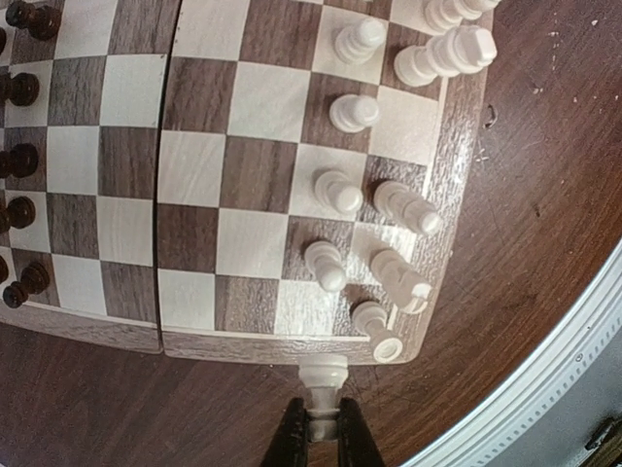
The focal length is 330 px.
Query: Please estimate how far point 532,187 lies from point 305,50. Give it in centimetres. Just the number.
Result: 16.7
Query: Please estimate how far point 180,402 lies from point 120,195. Give it in centimetres. Just the number.
Result: 15.0
Query: Please estimate how far point 344,70 lies from point 312,169. Give it in centimetres. Just the number.
Result: 4.4
Query: Determine whether point 180,402 is positioned farther from the camera than point 344,70.
Result: yes
Query: From the viewpoint of this shot, is point 305,50 under 20cm away?
Result: yes
Query: Need depth of point 120,195 from the camera. Give it in centimetres. Just the number.
Result: 12.3
